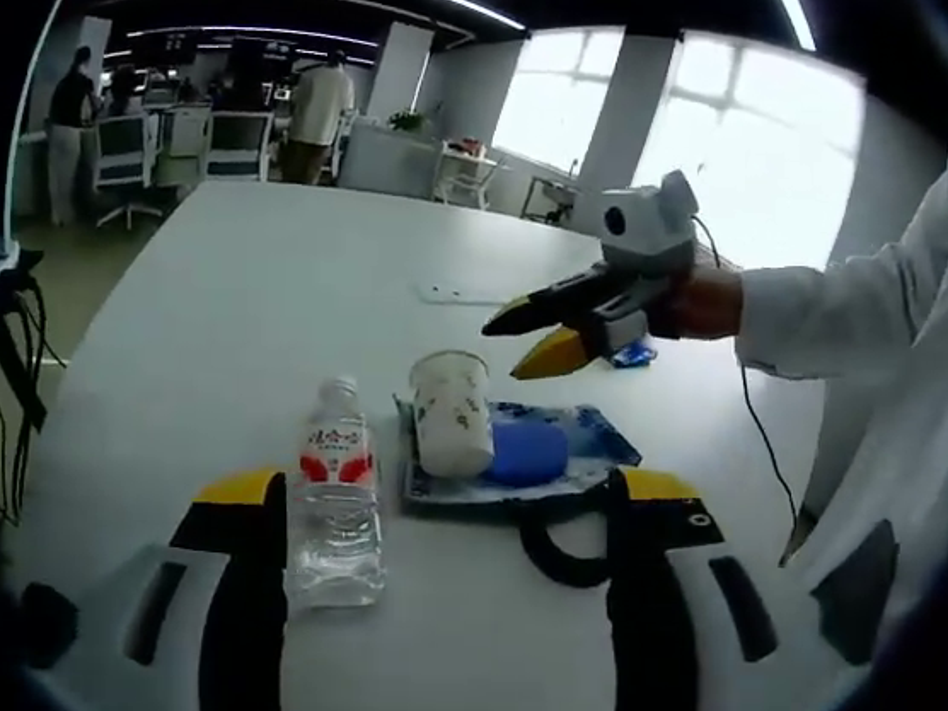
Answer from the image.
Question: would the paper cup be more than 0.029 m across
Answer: Yep

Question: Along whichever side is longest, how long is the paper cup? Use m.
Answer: Maybe 0.094 m.

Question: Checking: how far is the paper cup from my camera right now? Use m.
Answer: About 0.260 m from the camera.

